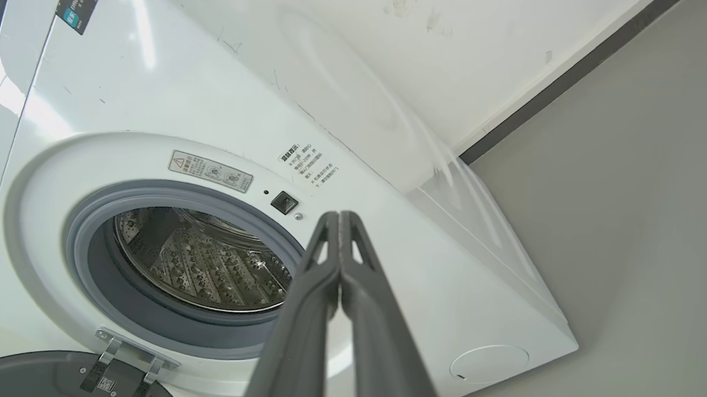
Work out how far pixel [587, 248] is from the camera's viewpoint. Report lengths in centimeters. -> It's about 58.8 centimeters away.
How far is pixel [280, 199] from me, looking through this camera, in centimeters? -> Somewhere near 35.6 centimeters.
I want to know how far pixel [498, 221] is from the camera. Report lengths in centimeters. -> 66.4 centimeters, roughly.
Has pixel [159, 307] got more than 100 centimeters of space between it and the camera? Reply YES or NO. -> NO
